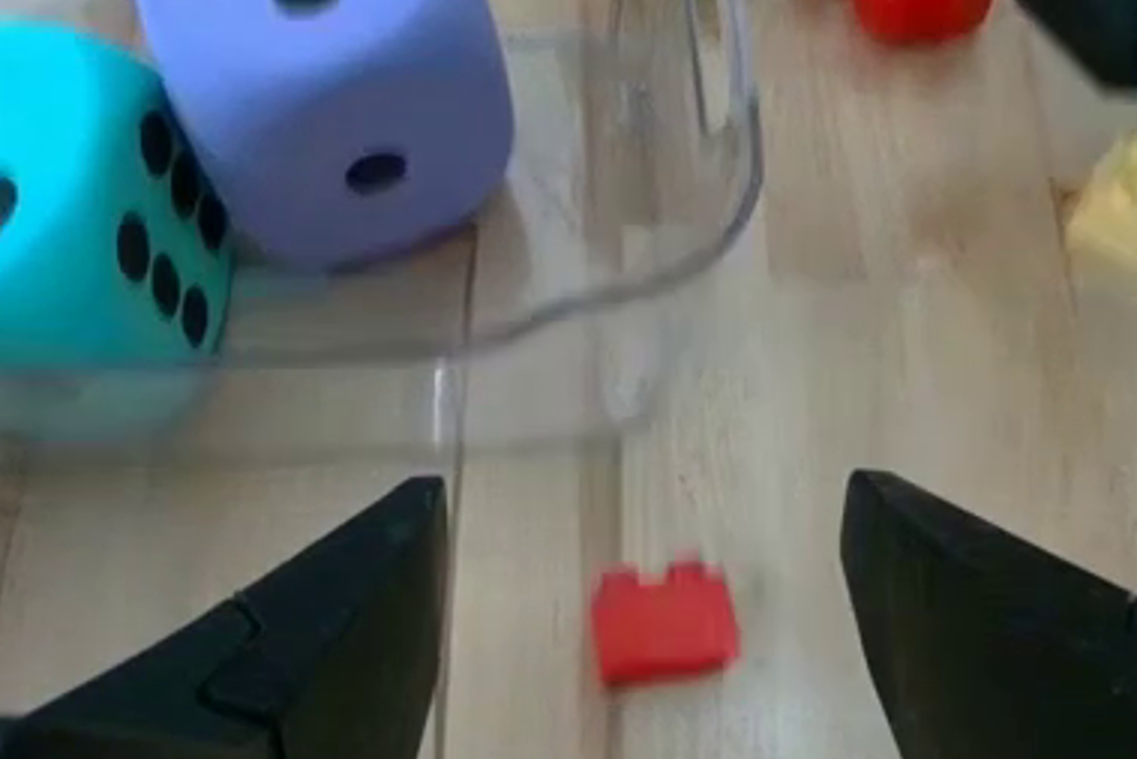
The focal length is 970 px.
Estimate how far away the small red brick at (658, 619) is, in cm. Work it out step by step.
True size ≈ 3.2 cm
Endpoints: (592, 629), (732, 610)
Apparent size = √((732 - 592)² + (629 - 610)²) = 141 px
Depth = focal length · true size / apparent size = 970 · 3.2 / 141 = 22.0 cm
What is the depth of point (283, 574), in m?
0.079
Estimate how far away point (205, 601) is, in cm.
25.3
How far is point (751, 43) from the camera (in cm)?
32.2
